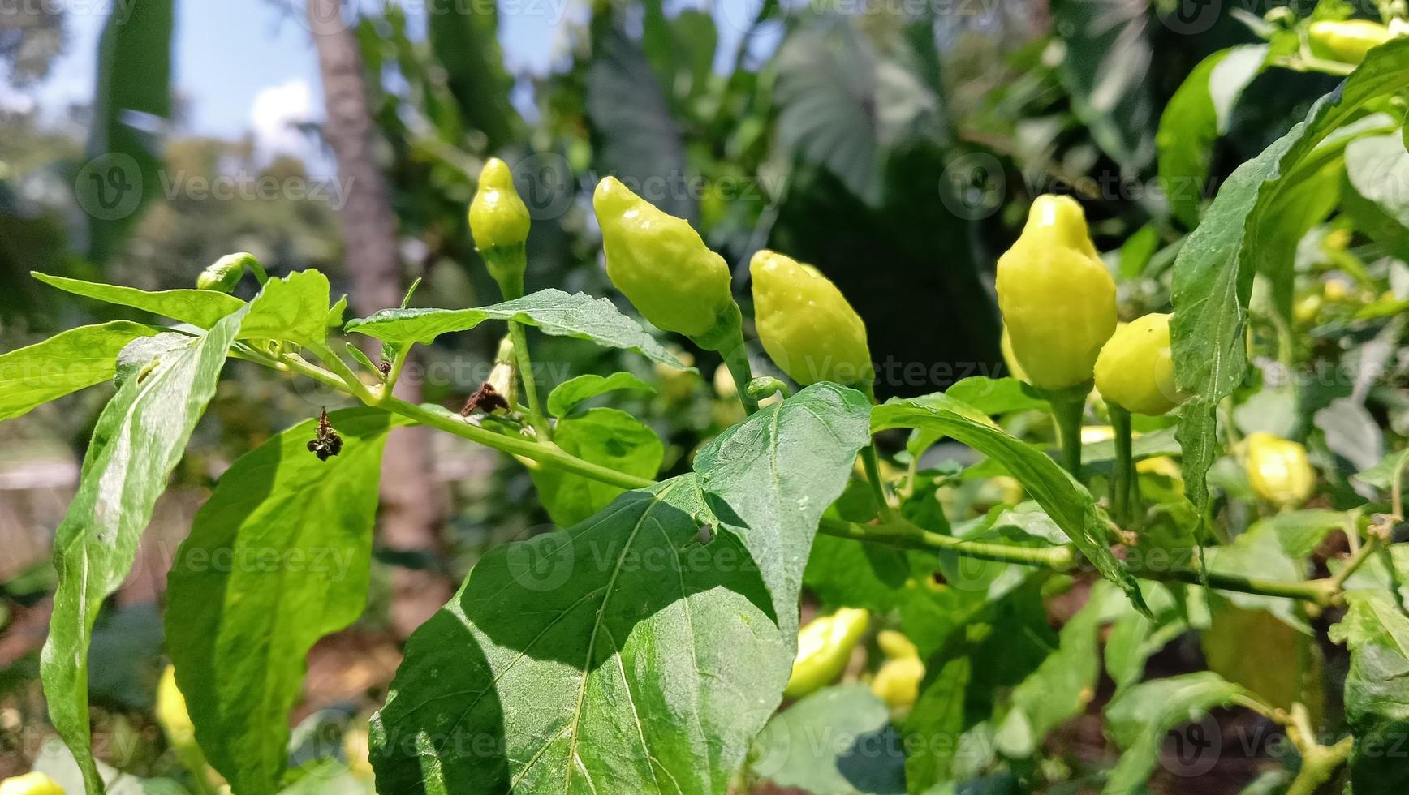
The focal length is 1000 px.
the unripe chili pepper @ (1056, 296) est. width: 2 centimetres
the unripe chili pepper @ (1056, 296) length: 3 centimetres
the small leaf @ (530, 314) depth from viewpoint: 12 centimetres
